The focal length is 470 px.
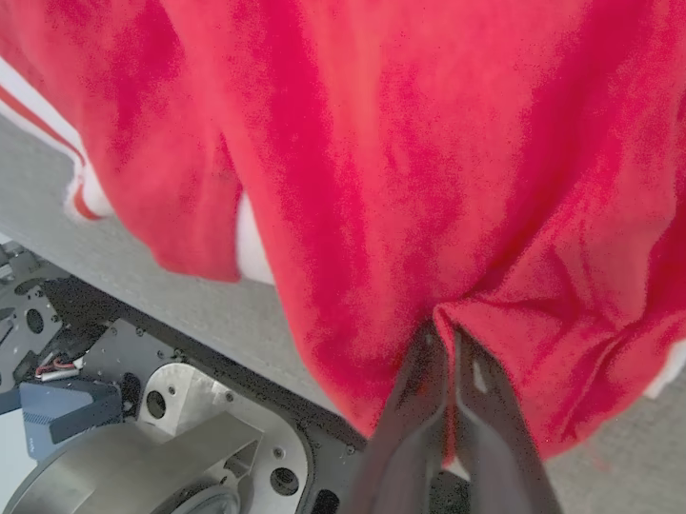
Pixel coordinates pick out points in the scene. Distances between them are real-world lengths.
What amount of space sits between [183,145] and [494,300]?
0.272 feet

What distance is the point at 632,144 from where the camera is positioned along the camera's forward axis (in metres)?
0.074

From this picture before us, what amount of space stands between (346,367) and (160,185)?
2.54 inches

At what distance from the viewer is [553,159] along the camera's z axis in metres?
0.083

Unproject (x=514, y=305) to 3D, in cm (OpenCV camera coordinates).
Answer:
(3.7, 1.1, 9.7)

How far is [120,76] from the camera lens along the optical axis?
0.408 feet

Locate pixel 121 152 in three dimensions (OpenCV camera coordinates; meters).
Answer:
(-0.054, -0.026, 0.127)

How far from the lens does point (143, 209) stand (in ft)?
0.433

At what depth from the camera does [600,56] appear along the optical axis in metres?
0.072

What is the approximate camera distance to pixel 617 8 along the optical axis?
6.7 cm

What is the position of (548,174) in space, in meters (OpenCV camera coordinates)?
(0.039, -0.016, 0.084)

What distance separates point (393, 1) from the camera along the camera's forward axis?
0.285 ft

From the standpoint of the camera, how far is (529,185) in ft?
0.283

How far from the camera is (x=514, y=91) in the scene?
8.0 centimetres
